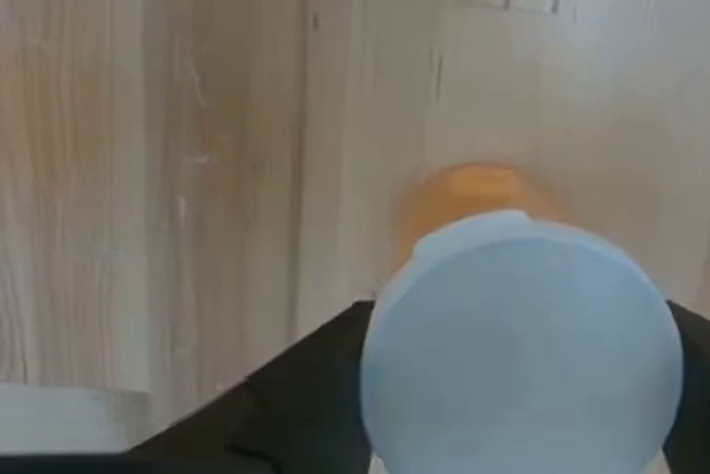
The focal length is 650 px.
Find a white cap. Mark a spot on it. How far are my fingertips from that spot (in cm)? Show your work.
Where the fingertips would meet: pixel (514, 326), depth ≈ 10.9 cm
White cap: pixel (521, 369), depth ≈ 8.1 cm
Forward = object depth − fingertip depth = 8.1 − 10.9 = -2.8 cm
Right of the fingertips ≈ -0.2 cm
Down from the fingertips ≈ 0.0 cm
Distance = √(forward² + right² + down²) = √((-2.8)² + (-0.2)² + 0.0²) = 2.8 cm
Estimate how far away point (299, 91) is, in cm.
14.1
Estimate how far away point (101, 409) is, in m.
0.16
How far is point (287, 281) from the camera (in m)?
0.15
